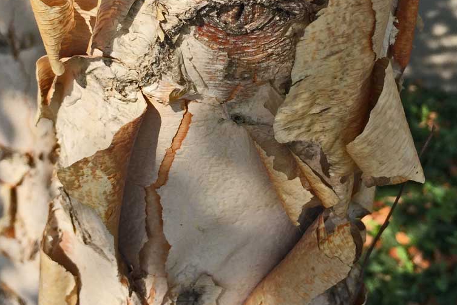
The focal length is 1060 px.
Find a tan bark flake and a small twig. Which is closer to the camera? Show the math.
Tan bark flake: at (386, 140), depth ~ 45.8 cm
Small twig: at (385, 226), depth ~ 56.6 cm
Depths: 45.8 < 56.6
Answer: tan bark flake
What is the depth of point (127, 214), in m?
0.511
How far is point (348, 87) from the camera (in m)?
0.438
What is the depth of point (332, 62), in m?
0.428
